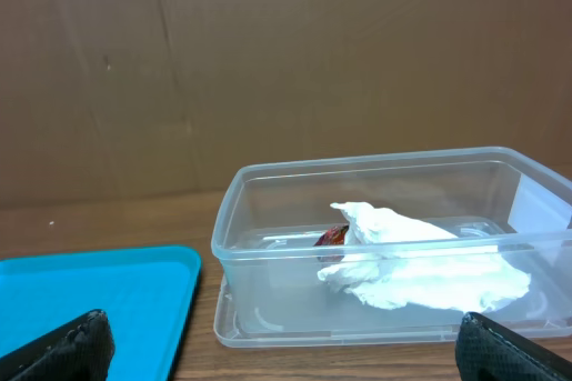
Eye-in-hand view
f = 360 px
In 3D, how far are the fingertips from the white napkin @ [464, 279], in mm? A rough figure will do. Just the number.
305
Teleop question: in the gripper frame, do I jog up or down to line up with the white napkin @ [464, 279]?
down
